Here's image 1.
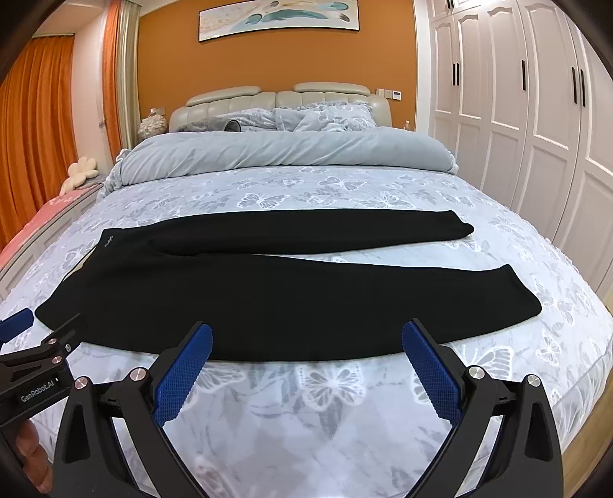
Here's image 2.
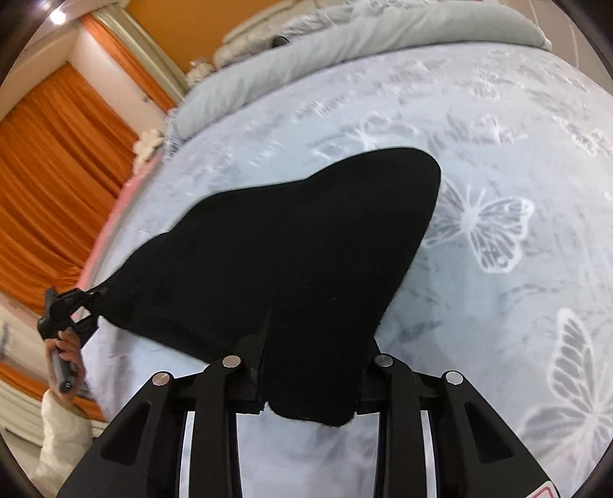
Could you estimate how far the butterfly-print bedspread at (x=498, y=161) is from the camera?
16.2 centimetres
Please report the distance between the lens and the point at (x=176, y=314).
24.4 centimetres
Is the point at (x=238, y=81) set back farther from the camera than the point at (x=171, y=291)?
yes
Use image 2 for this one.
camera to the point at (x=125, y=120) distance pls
159.8 centimetres
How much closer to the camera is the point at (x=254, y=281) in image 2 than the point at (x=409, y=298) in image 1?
7.9 centimetres
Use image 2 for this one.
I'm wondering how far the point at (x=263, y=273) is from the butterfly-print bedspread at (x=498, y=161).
25.7 centimetres
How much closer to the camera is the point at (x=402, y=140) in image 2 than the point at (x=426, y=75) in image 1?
136.1 centimetres
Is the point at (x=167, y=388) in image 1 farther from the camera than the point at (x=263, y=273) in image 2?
no
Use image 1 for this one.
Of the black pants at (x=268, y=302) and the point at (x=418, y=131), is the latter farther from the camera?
yes
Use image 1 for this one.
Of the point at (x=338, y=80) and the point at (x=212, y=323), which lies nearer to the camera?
the point at (x=212, y=323)
